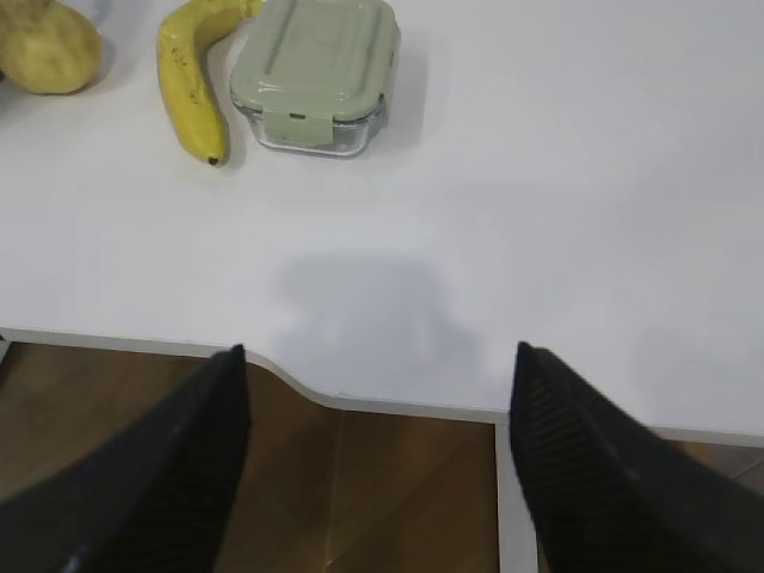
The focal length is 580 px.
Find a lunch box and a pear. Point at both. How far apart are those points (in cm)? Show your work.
Lunch box: at (316, 72), depth ≈ 40.3 cm
Pear: at (47, 44), depth ≈ 42.3 cm
Difference across the image ≈ 19.7 cm
Depth difference = 42.3 - 40.3 = 2.0 cm
Straight-line distance = √(difference across the image² + depth difference²) = √(19.7² + 2.0²) = 19.8 cm
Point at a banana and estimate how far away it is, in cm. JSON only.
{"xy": [190, 84], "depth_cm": 42.6}
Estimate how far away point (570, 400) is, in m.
0.094
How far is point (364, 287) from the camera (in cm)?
37.8
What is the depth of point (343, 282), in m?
0.379
